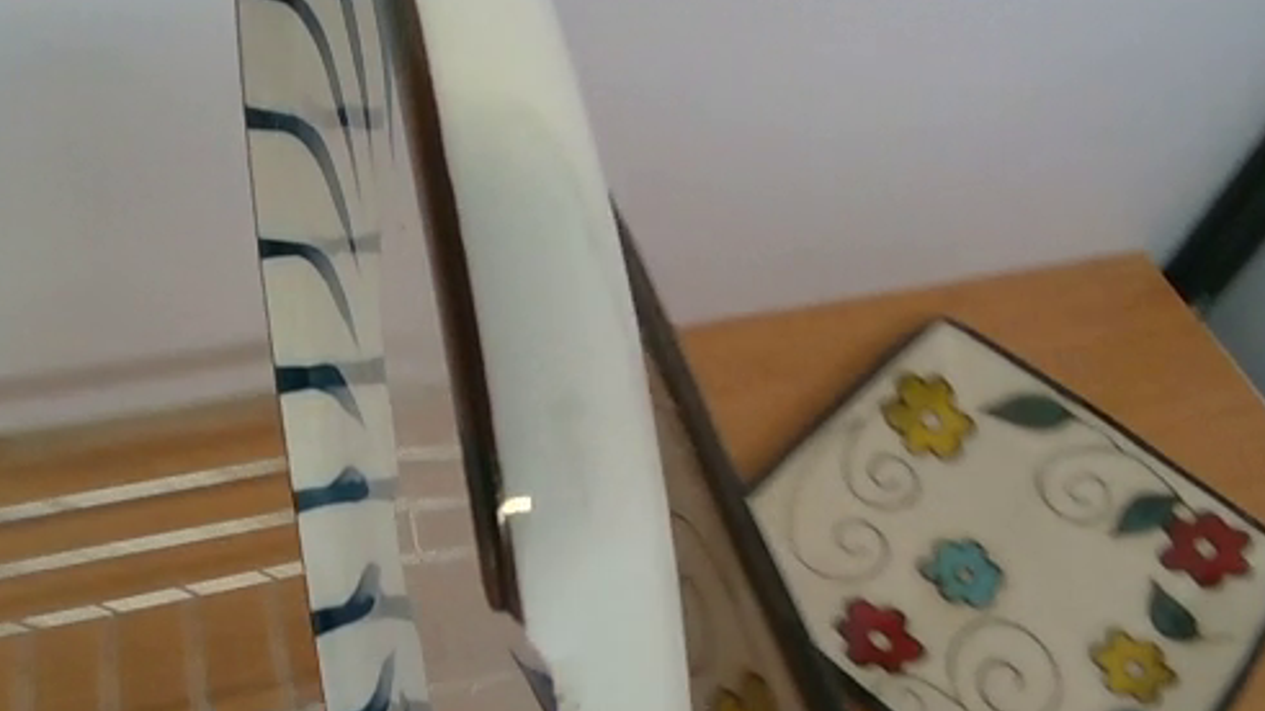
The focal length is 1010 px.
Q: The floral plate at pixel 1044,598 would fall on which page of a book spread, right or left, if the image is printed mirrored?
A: Left.
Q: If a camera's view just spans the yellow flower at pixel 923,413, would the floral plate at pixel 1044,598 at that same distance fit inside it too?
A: No.
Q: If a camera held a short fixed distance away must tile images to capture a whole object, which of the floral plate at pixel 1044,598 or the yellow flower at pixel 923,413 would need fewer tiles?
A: The yellow flower.
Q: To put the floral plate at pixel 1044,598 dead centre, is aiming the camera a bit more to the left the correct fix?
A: No.
